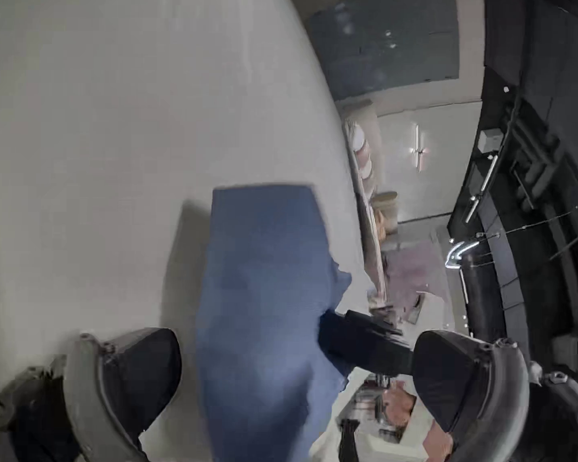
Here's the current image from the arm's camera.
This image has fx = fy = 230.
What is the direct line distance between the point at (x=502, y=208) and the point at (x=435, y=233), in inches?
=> approx 128.9 in
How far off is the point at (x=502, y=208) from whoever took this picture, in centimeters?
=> 293.6 cm or so.
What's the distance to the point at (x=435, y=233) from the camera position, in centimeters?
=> Approximately 611.6 cm.
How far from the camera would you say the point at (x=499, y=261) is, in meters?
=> The point at (x=499, y=261) sits about 3.178 m away.
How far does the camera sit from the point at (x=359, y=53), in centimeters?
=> About 213.6 cm.
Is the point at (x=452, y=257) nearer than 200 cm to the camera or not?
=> Nope.
